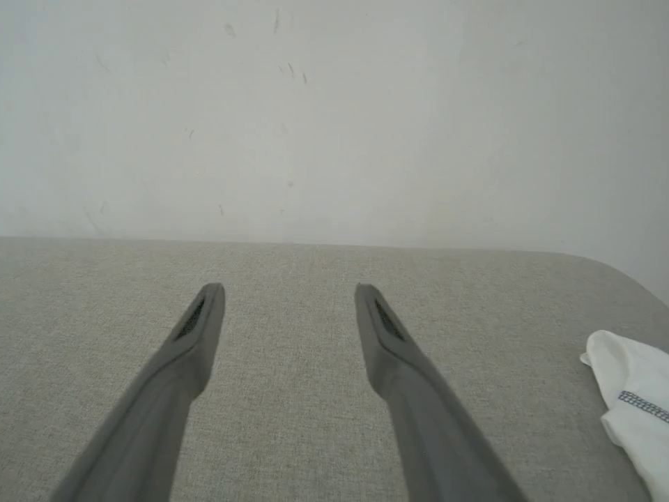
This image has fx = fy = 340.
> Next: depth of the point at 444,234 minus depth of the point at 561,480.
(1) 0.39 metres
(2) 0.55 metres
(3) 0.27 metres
1
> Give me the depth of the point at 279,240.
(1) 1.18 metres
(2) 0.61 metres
2
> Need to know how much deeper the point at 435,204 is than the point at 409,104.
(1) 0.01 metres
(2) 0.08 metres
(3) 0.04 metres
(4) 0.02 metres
2
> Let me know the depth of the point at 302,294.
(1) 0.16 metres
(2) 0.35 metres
2
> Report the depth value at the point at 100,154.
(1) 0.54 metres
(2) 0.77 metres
1
